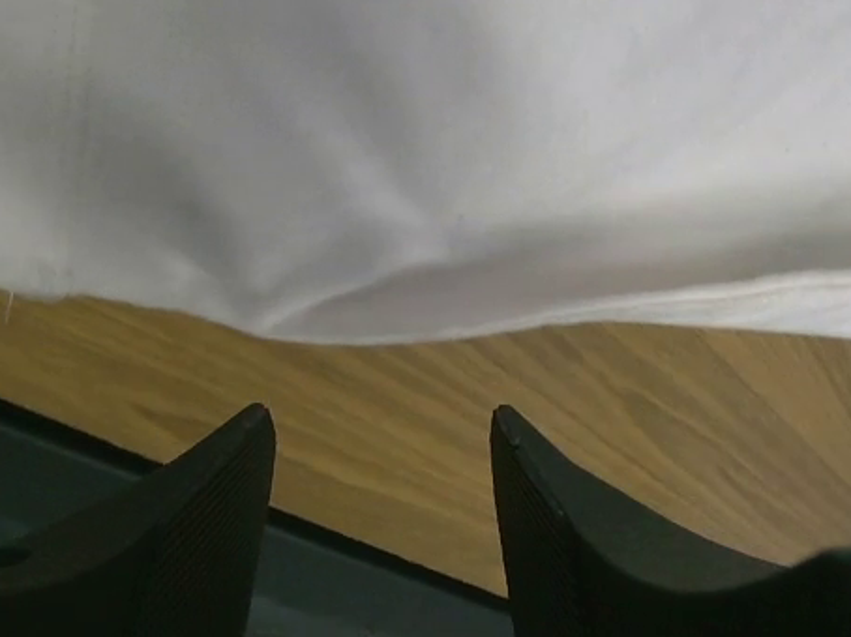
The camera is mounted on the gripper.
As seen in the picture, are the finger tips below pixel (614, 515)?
No
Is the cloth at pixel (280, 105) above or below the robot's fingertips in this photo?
Above
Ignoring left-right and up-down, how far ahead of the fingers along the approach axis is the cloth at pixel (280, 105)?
Approx. 1.6 inches
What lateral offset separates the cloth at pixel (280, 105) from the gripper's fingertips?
Left by 0.7 inches
